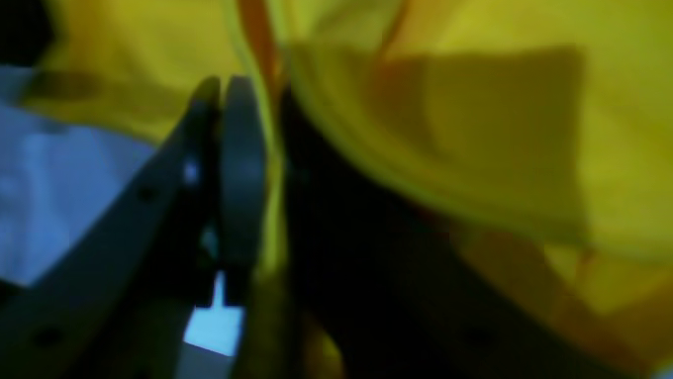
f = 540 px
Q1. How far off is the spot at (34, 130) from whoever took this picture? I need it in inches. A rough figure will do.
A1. That's 11 inches.

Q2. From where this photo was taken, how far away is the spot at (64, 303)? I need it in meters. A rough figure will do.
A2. Its depth is about 0.06 meters.

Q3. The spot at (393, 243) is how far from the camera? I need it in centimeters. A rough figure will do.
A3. Maybe 8 centimeters.

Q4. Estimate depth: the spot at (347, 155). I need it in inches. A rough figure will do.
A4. The depth is 4 inches.

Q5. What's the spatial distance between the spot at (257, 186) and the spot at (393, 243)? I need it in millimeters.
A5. About 27 millimeters, straight-line.

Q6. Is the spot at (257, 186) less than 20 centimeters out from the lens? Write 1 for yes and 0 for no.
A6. 1

